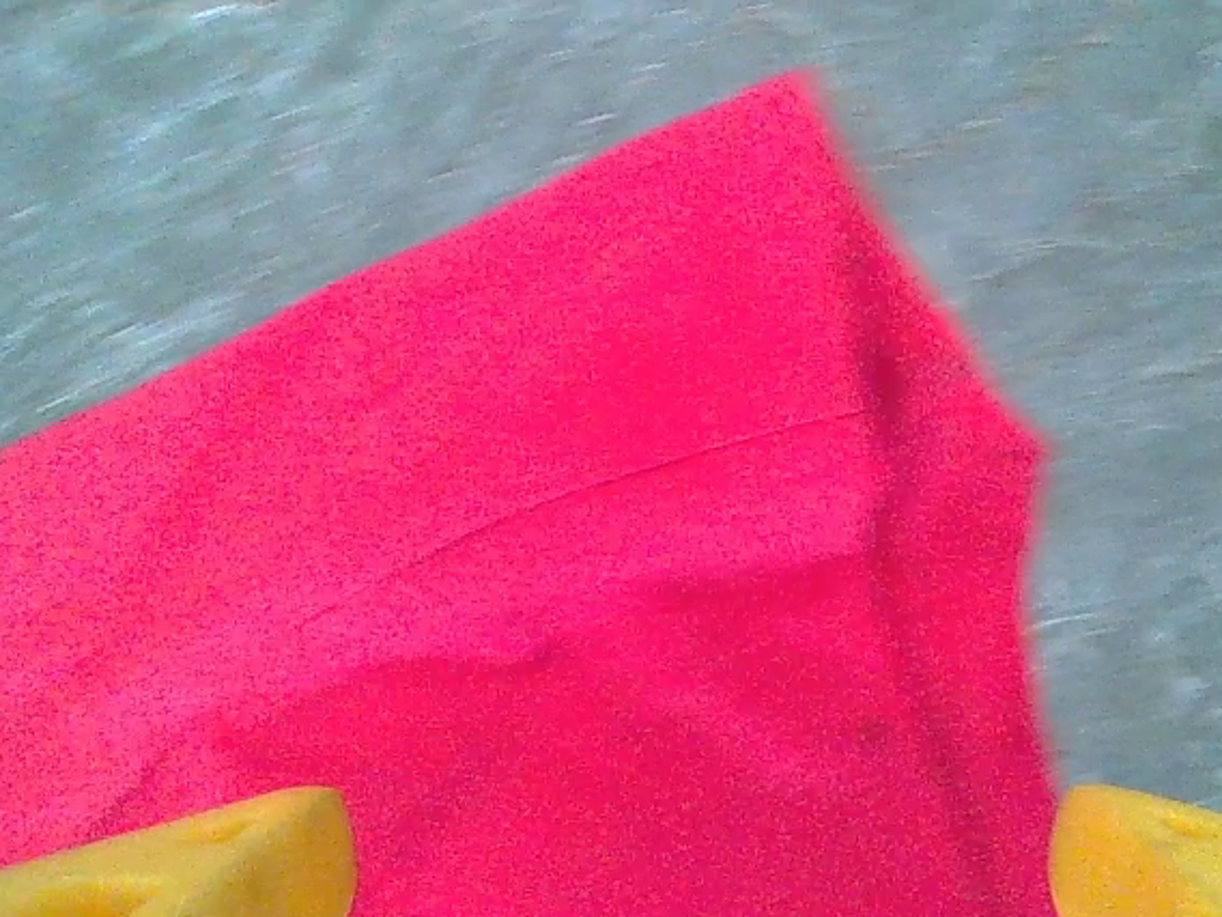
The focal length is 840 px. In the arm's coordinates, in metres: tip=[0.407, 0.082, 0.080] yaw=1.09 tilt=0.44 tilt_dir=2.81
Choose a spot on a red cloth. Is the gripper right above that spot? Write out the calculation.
Red cloth: at (586, 539)
Spot straight below the gripper: (722, 697)
Error right in the picture ≈ -0.025 m
Error up in the picture ≈ 0.029 m
Picture right, in the arm's axes = (cos(yaw), sin(yaw)) = (cos(1.09), sin(1.09)) = (0.462, 0.887)
Picture up, in the arm's axes = (-sin(yaw), cos(yaw)) = (-0.887, 0.462)
Move = error right × picture right + error up × picture up = -0.025 × (0.462, 0.887) + 0.029 × (-0.887, 0.462) = (-0.037, -0.009) m
New position = tip + move = (0.407, 0.082) + (-0.037, -0.009) = (0.370, 0.073) m
Length of the move = √((-0.037)² + (-0.009)²) = 0.038 m
Lined up (within 0.02 m)? 0.038 ≥ 0.02, so no
